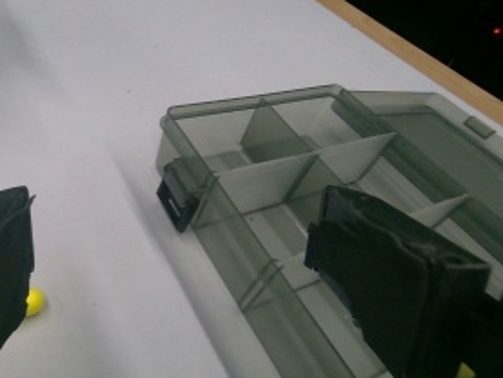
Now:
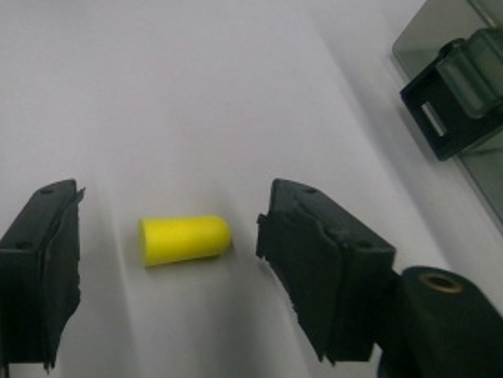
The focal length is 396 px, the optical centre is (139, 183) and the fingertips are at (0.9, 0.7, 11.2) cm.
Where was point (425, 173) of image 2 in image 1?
[175, 242]
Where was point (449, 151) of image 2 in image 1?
[182, 227]
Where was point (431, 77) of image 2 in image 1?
[165, 184]
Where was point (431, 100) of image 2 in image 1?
[168, 197]
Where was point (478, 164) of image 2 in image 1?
[204, 233]
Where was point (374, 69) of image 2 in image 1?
[146, 178]
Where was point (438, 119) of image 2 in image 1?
[176, 208]
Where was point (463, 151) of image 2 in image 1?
[191, 226]
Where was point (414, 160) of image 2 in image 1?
[169, 235]
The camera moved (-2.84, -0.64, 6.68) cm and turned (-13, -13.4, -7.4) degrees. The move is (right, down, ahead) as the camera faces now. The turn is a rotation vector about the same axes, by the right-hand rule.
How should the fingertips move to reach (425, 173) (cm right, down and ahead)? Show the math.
In image 1: (175, 242)
Lens distortion: small
Without the rotation = (175, 242) rotated by (13, 13.4, 7.4) degrees = (269, 163)
Disparity in x = 269 - 425 = -156 px
Pixels from centre = 269 - 139 = 130 px
Depth = (focal length * move right - pixels from centre * move ahead) / disparity = (396 * (-2.84) - 130 * 6.68) / (-156) = (-1124.64 - 868.4) / (-156) = -1993.04 / (-156) = 12.8 cm
Right of the camera ≈ 9.4 cm
Down from the camera ≈ -0.3 cm
From the fingertips = (right, down, depth) - fingertips = (9.4, -0.3, 12.8) - (0.9, 0.7, 11.2) = (8.5, -1.0, 1.6) cm
Between the fingers? no
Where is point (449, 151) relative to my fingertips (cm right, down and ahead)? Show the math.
In image 1: (182, 227)
Lens distortion: small
Without the rotation = (182, 227) rotated by (13, 13.4, 7.4) degrees = (279, 148)
Disparity in x = 279 - 449 = -170 px
Pixels from centre = 279 - 139 = 140 px
Depth = (focal length * move right - pixels from centre * move ahead) / disparity = (396 * (-2.84) - 140 * 6.68) / (-170) = (-1124.64 - 935.2) / (-170) = -2059.84 / (-170) = 12.1 cm
Right of the camera = (x - centre x) * depth / focal length = (449 - 139) * 12.1 / 396 = 9.5 cm
Down from the camera = (y - centre y) * depth / focal length = (151 - 183) * 12.1 / 396 = -1.0 cm
From the fingertips = (right, down, depth) - fingertips = (9.5, -1.0, 12.1) - (0.9, 0.7, 11.2) = (8.6, -1.7, 0.9) cm
Between the fingers? no
